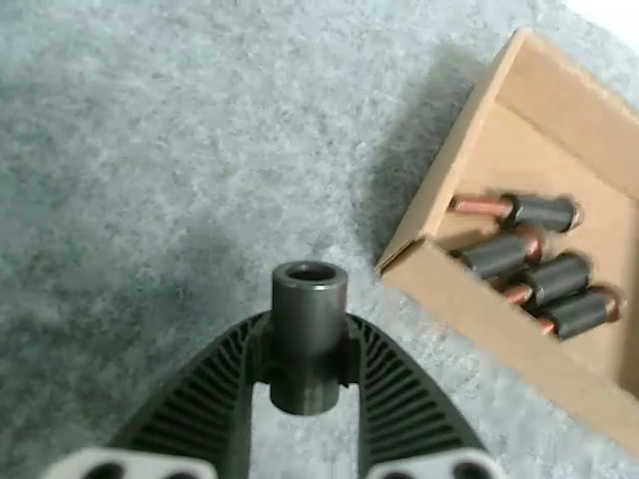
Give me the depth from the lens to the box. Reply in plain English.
0.17 meters.

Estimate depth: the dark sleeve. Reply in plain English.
It's 0.11 meters away.

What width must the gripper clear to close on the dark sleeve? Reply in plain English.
Something like 0.02 meters.

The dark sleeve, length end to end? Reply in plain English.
That's around 0.04 meters.

